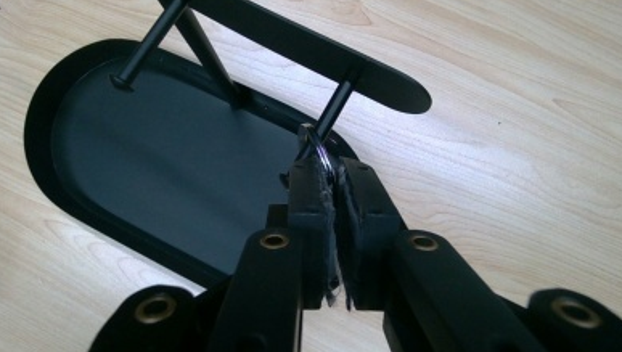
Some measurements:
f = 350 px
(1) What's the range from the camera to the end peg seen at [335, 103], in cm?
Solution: 10.9 cm.
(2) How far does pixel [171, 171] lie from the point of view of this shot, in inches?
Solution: 11.9 in.
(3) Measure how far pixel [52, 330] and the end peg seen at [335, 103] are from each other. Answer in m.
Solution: 0.327 m.
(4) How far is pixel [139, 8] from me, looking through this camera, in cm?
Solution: 32.5 cm.
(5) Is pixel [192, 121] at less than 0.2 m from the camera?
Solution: No.
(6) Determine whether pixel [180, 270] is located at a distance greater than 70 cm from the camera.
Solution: No.
